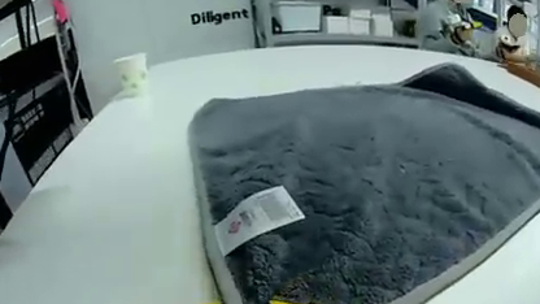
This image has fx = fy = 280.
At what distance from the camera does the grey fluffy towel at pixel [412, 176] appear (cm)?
19.2 cm
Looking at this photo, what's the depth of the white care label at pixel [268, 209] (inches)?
6.9 in
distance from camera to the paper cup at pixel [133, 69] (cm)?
48.7 cm
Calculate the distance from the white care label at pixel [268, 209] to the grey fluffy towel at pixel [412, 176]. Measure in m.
0.125 m
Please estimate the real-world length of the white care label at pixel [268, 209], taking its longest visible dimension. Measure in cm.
5.5 cm
